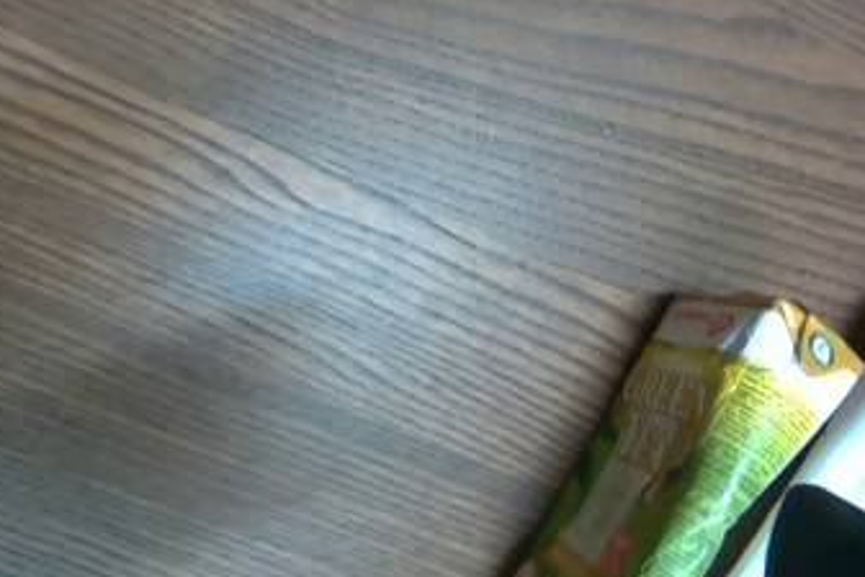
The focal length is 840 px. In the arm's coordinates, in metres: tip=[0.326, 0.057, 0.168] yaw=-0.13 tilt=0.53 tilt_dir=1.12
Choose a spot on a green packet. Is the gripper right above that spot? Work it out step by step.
Green packet: at (742, 374)
Going straight down, the gripper lands at: (211, 364)
Error right in the image ≈ 0.150 m
Error up in the image ≈ 0.002 m
Image right, in the arm's axes = (cos(yaw), sin(yaw)) = (cos(-0.13), sin(-0.13)) = (0.992, -0.130)
Image up, in the arm's axes = (-sin(yaw), cos(yaw)) = (0.130, 0.992)
Move = error right × image right + error up × image up = 0.150 × (0.992, -0.130) + 0.002 × (0.130, 0.992) = (0.149, -0.018) m
Target = tip + move = (0.326, 0.057) + (0.149, -0.018) = (0.475, 0.039) m
Distance to move = √(0.149² + (-0.018)²) = 0.150 m
Lined up (within 0.02 m)? 0.150 ≥ 0.02, so no
